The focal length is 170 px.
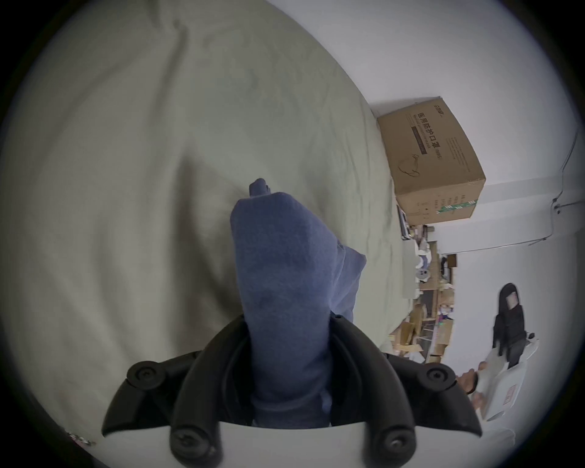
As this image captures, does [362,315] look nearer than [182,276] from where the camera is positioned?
No

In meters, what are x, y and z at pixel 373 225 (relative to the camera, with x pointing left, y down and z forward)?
(-0.188, -0.022, 0.380)

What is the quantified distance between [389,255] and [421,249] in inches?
31.18

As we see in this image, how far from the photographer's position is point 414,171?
0.69 meters

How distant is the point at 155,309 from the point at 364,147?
0.56m

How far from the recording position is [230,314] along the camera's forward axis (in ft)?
0.40

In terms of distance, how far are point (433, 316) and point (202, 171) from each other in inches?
105.84

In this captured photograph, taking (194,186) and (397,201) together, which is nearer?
(194,186)

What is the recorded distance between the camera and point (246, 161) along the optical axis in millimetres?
149

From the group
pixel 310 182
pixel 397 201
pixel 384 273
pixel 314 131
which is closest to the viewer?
pixel 310 182

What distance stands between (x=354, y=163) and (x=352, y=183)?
6.3 cm

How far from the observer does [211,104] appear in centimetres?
12.2

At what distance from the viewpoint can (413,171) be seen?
69.3cm

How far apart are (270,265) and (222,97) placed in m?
0.17

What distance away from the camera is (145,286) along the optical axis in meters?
0.08

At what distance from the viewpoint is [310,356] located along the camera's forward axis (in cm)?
7.1

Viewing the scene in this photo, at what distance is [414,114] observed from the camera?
0.70 m

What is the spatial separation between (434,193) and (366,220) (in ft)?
2.05

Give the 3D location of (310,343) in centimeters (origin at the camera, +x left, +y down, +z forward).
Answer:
(-0.8, 5.3, 7.4)

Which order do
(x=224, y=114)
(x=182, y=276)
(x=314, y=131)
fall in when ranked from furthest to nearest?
1. (x=314, y=131)
2. (x=224, y=114)
3. (x=182, y=276)

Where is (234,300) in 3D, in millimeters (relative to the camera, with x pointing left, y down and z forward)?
(46, 53, 127)

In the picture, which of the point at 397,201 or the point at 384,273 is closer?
the point at 384,273

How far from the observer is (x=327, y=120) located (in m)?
0.29
